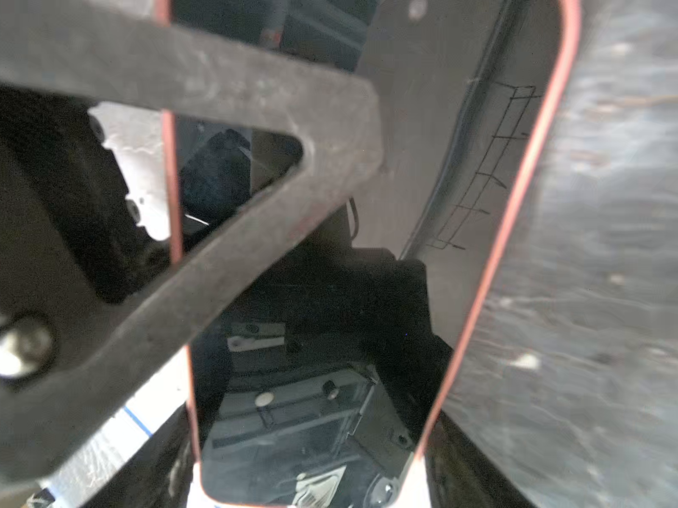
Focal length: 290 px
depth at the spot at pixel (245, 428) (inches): 3.0
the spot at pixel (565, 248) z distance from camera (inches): 2.8
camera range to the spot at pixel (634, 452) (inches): 3.1
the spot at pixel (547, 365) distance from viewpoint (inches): 3.2
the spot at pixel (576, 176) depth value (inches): 2.6
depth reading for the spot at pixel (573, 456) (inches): 3.4
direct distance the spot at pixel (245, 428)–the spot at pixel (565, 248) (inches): 3.6
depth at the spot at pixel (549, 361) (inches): 3.2
